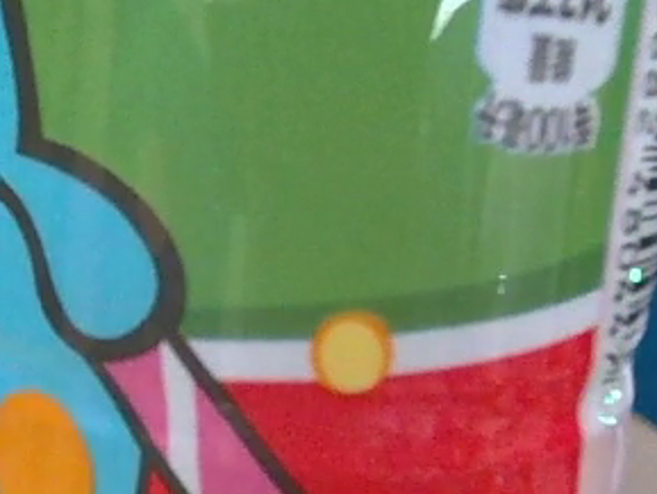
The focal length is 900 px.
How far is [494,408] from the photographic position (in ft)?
0.183

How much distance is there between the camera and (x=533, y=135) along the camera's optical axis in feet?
0.181

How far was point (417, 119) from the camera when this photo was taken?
0.173 ft

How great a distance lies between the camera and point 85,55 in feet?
0.174

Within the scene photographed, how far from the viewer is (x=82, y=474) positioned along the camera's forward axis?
5.5cm

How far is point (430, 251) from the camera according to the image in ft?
0.176

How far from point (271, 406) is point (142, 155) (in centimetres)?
1.7

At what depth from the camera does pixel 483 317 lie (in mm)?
55

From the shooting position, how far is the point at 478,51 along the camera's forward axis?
0.175 feet

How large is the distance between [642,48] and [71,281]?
0.126ft

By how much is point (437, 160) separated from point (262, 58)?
0.012 meters

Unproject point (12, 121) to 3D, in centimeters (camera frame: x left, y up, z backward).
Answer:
(2.0, 0.8, -5.5)

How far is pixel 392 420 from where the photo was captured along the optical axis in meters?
0.054

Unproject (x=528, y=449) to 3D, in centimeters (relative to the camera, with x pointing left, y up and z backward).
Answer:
(-1.2, -1.3, -5.7)

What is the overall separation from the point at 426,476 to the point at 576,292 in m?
0.015

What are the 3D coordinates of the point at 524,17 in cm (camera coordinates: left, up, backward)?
(-1.1, 1.3, -5.4)
